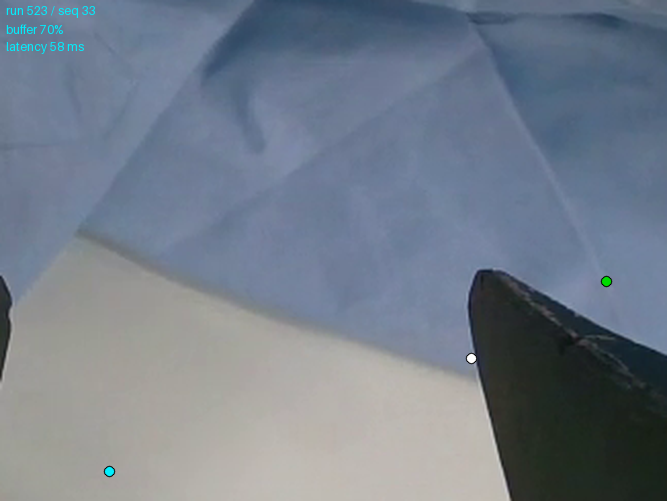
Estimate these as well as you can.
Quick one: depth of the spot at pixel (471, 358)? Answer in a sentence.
Seen from the camera, the spot at pixel (471, 358) lies at a depth of 26.0 centimetres.
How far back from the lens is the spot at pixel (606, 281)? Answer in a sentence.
Measured from the camera, the spot at pixel (606, 281) is 26.7 centimetres away.
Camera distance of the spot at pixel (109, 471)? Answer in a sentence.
The camera sees the spot at pixel (109, 471) at a depth of 23.9 centimetres.
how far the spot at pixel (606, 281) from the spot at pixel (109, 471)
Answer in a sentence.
The real-world distance between the spot at pixel (606, 281) and the spot at pixel (109, 471) is approximately 17.0 centimetres.
